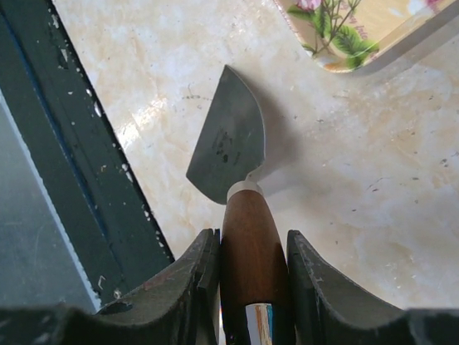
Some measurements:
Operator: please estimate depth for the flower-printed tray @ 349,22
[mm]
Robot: ~204 mm.
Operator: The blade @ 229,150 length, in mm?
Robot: ~87 mm.
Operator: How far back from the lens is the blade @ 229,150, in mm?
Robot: ~257 mm.
